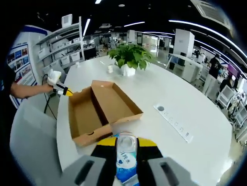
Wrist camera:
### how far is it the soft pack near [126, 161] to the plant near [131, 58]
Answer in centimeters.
64.2 centimeters.

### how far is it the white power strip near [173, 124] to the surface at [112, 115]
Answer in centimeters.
30.7 centimeters.

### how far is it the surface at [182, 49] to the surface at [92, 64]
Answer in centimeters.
520.9 centimeters.

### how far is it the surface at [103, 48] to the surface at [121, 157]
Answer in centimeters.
593.6 centimeters.

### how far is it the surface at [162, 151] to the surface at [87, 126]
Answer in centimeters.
35.9 centimeters.

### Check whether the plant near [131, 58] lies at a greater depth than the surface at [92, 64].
No.

